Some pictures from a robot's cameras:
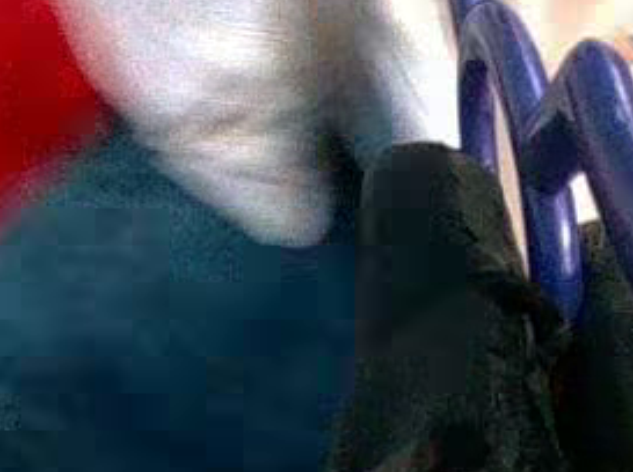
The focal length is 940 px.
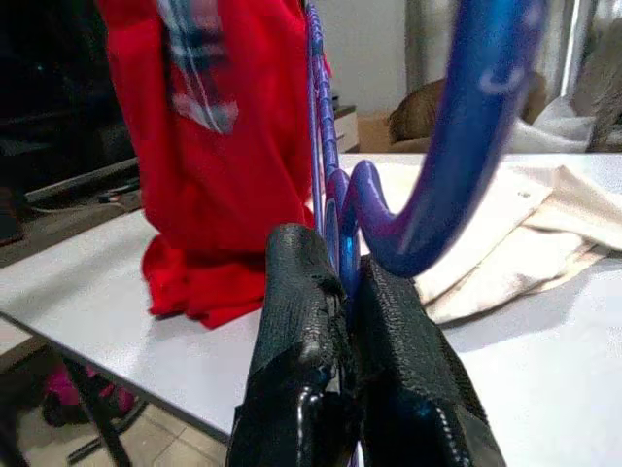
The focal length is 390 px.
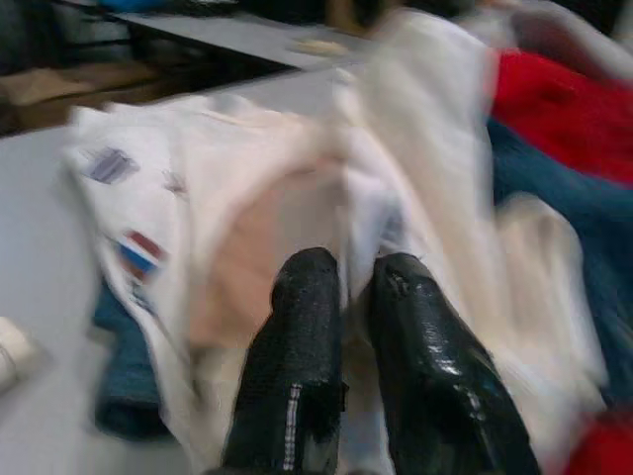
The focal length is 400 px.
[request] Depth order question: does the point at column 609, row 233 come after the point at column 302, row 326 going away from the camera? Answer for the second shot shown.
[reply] yes
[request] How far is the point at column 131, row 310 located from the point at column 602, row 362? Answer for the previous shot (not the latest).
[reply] approx. 40.1 cm
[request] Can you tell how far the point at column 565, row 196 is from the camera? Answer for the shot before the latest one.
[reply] approx. 39.1 cm
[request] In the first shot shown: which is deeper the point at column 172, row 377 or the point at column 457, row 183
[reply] the point at column 172, row 377
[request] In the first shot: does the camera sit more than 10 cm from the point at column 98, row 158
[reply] yes
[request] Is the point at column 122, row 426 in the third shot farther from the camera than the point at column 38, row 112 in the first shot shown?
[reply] no
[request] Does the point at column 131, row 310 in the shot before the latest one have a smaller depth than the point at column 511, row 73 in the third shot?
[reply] no
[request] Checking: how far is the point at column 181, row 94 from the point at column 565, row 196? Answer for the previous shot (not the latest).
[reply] approx. 37.2 cm
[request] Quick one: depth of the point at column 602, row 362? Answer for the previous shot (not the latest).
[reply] approx. 26.8 cm
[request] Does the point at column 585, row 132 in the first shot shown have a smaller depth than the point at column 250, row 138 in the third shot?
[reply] yes
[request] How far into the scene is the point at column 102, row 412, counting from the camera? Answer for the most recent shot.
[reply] approx. 18.9 cm
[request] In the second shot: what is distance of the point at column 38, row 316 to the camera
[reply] approx. 41.1 cm
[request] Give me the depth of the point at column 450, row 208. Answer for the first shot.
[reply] approx. 7.5 cm
